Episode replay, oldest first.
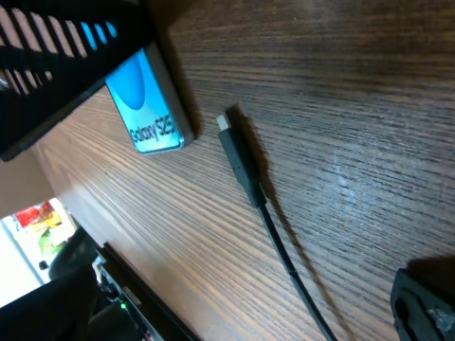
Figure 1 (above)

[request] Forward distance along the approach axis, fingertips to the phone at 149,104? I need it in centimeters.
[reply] 7.7 cm
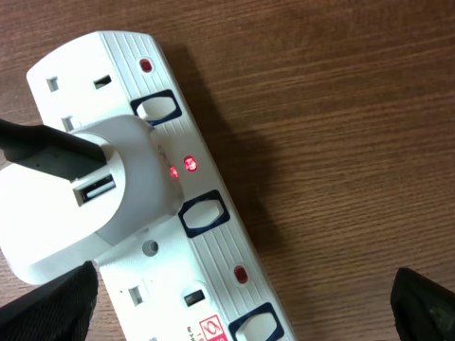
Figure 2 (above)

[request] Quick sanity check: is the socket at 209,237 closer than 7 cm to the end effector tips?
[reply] yes
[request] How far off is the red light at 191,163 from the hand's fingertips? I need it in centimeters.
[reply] 6.4 cm
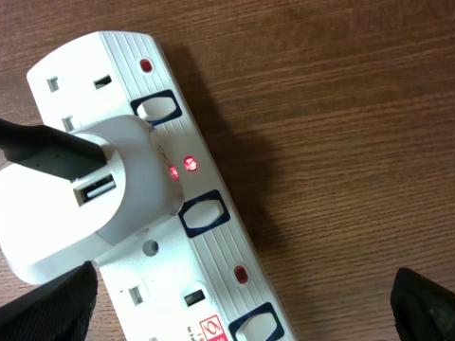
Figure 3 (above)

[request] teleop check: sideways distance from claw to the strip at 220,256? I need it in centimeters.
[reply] left 1.1 cm
